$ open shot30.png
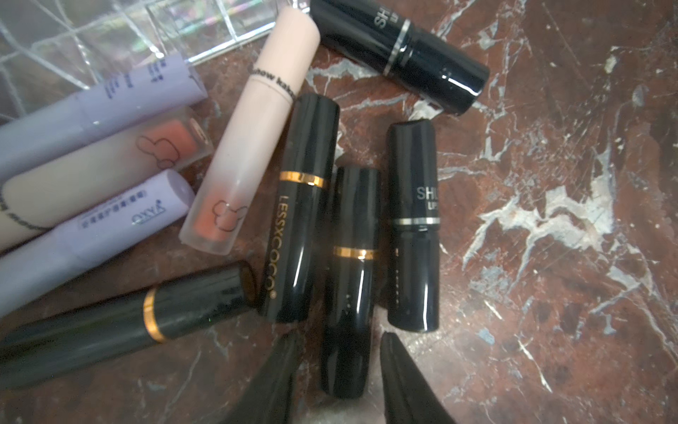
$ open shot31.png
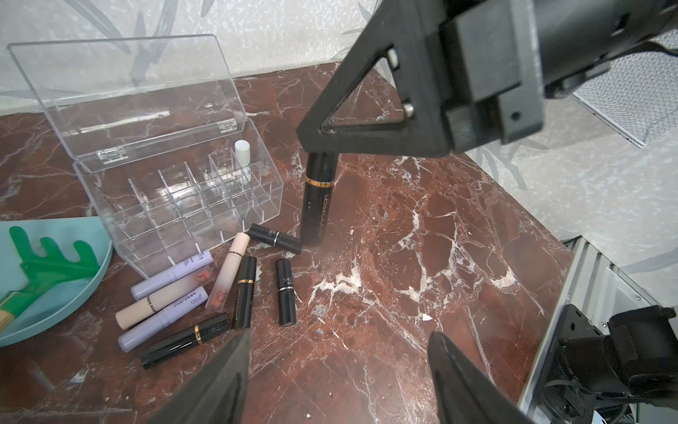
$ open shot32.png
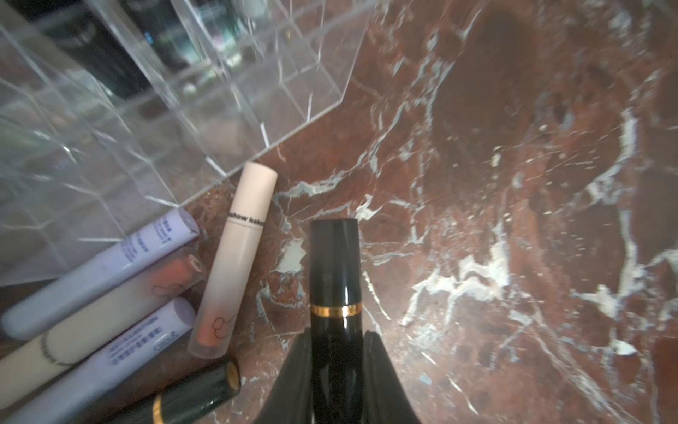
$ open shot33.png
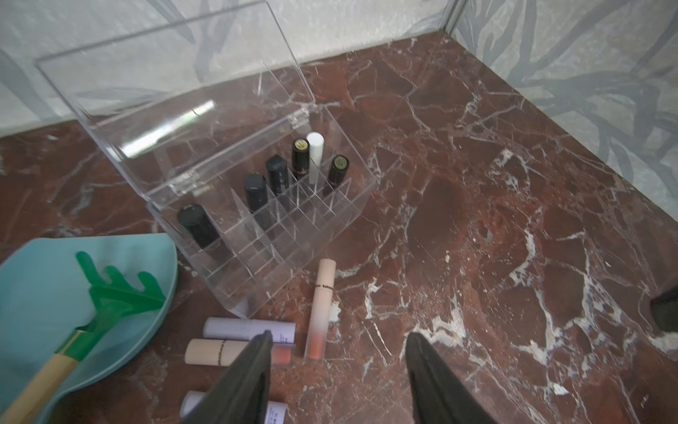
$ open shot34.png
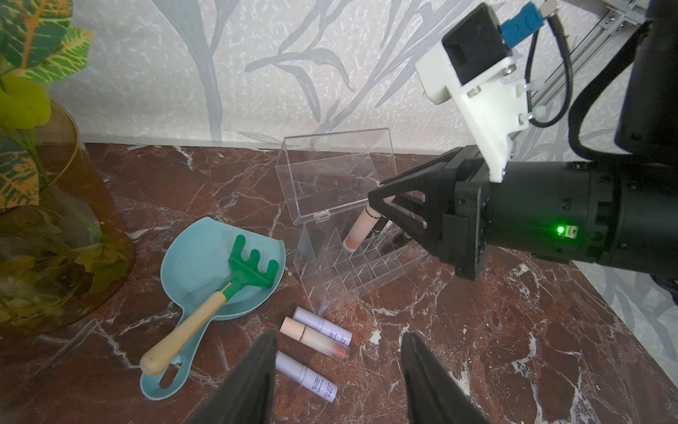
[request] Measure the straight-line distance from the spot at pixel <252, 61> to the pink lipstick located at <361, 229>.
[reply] 34.1 centimetres
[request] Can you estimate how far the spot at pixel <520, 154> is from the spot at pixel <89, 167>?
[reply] 95.0 centimetres
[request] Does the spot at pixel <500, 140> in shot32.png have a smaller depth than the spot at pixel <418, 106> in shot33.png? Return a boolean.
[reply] true
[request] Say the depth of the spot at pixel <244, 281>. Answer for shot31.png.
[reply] 28.4 centimetres
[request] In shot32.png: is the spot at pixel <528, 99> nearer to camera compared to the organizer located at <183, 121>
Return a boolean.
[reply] false
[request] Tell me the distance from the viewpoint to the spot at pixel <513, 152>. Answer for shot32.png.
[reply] 17.6 centimetres
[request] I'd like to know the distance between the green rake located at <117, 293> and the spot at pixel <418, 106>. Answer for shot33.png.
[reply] 47.8 centimetres
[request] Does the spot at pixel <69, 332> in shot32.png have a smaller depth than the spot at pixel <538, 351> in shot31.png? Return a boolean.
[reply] true
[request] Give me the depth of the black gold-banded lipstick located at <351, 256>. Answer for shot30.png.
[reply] 8.7 centimetres
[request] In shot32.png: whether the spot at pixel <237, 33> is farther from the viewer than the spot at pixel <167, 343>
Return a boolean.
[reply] true
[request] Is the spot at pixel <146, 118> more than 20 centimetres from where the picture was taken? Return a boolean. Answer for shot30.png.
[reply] false
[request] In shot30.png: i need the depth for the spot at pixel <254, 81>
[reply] 8.8 centimetres
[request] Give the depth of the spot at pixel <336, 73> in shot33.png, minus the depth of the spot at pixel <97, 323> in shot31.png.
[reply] 19.8 centimetres
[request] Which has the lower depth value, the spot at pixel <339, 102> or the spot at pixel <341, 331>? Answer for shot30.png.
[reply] the spot at pixel <341, 331>
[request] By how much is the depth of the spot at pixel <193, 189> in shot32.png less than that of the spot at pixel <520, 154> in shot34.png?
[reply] 59.5 centimetres
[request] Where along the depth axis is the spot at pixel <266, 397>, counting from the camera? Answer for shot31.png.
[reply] 25.0 centimetres
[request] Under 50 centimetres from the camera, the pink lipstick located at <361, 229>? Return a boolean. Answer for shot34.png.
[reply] true
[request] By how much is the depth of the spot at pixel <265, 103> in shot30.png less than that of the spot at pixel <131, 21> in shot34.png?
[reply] 23.7 centimetres
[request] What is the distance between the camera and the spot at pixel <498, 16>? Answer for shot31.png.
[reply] 7.4 centimetres
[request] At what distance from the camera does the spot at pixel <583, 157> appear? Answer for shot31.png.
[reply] 50.2 centimetres
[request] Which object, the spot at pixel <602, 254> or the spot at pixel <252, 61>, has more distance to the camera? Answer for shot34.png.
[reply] the spot at pixel <252, 61>
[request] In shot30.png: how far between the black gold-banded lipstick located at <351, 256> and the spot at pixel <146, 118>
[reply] 8.9 centimetres
